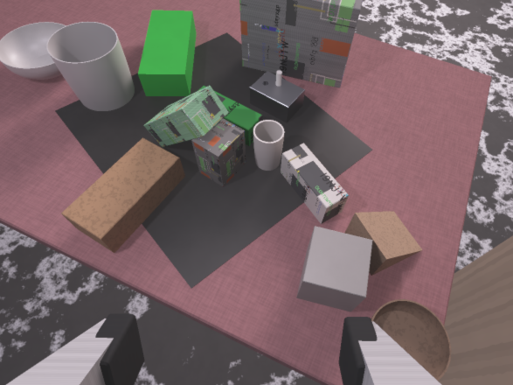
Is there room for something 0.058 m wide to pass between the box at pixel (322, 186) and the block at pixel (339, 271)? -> No.
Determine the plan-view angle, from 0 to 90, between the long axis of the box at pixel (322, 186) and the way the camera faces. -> Roughly 31 deg.
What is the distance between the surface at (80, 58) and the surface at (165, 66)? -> Roughly 0.114 m.
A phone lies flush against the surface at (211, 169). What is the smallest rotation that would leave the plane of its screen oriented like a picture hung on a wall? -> Roughly 0 deg.
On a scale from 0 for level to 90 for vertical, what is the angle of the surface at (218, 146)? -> Roughly 0 deg.
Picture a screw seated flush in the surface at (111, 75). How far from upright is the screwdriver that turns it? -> Roughly 88 deg.
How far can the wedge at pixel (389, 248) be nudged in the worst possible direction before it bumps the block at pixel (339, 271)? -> Roughly 0.004 m.
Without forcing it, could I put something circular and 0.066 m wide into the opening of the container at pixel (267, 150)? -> No.
